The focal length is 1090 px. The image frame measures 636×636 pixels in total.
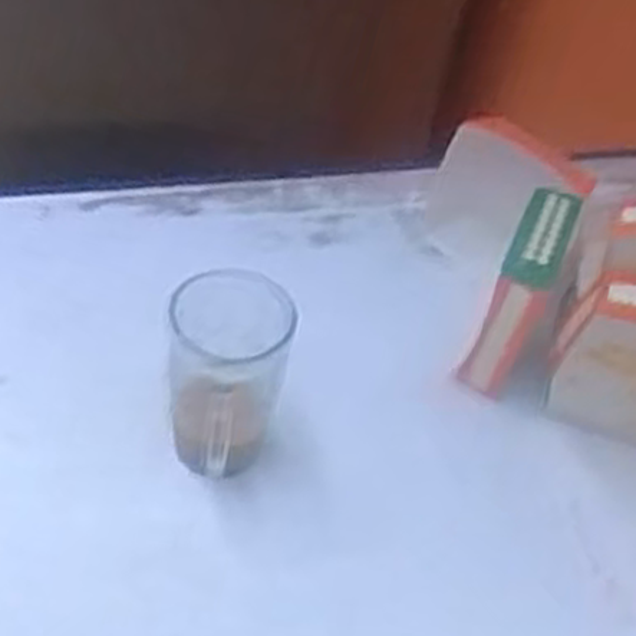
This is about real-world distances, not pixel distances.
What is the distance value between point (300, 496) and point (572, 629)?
188 mm

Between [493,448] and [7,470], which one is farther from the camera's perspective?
[493,448]

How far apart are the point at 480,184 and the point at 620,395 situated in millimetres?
221

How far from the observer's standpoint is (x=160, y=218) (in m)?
0.912

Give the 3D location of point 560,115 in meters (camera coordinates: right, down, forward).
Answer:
(0.310, -0.258, 1.525)

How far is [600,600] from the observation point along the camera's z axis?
701 mm

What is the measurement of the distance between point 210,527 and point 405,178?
1.366ft

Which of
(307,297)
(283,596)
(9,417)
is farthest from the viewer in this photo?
(307,297)

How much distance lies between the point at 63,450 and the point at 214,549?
0.417 feet

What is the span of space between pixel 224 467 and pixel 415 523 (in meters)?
0.133

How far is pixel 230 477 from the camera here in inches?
28.01

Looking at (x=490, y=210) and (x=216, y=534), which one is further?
(x=490, y=210)

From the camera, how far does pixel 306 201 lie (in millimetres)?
957

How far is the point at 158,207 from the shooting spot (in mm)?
926

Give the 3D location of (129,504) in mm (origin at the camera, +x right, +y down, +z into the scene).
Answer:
(-122, 121, 693)

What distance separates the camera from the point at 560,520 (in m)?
0.733

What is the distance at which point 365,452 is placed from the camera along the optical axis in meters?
0.754

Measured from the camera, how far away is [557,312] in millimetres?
754

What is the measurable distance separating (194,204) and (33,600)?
41.4 centimetres

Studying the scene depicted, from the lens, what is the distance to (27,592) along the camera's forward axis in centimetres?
63.0

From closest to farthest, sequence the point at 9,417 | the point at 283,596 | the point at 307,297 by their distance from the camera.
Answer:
the point at 283,596 < the point at 9,417 < the point at 307,297

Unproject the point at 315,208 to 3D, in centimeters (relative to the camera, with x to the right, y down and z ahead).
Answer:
(-0.5, -9.1, 95.2)

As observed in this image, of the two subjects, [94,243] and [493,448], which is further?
[94,243]
